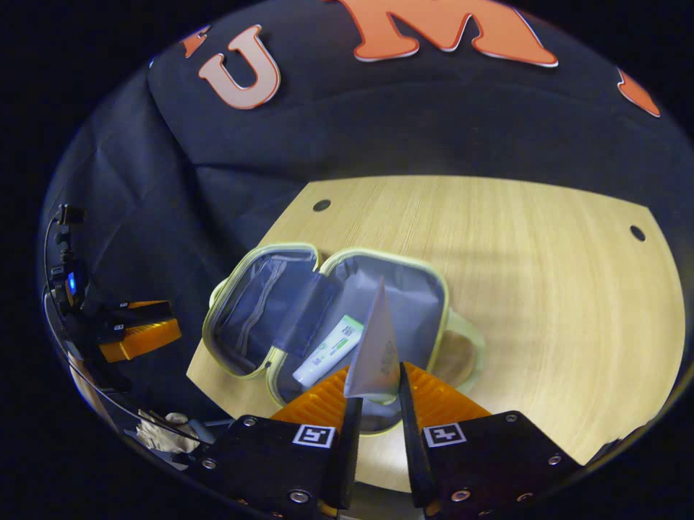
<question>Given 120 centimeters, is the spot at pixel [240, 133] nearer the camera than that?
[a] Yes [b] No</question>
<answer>[a]</answer>
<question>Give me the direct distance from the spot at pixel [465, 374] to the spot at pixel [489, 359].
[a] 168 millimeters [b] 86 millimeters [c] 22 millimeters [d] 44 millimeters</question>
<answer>[d]</answer>
